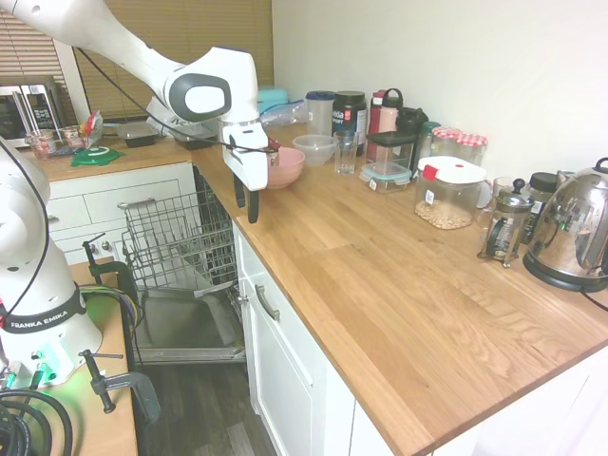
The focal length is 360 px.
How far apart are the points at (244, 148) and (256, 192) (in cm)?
11.2
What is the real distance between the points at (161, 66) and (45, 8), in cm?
22.6
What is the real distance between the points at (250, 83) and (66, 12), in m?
0.296
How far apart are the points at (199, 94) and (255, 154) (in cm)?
14.4
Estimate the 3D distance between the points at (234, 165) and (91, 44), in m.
0.327
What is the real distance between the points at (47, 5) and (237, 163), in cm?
38.6
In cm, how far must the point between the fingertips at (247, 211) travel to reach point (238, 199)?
4.4
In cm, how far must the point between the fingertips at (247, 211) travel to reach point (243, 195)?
4.7
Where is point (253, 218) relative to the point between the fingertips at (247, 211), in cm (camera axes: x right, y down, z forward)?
1.9, 1.7, -4.1
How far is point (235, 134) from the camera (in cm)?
70.7
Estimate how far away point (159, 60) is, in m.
0.701
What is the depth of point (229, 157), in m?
0.823
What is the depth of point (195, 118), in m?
0.661
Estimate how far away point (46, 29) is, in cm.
52.6
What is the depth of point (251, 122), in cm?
72.4
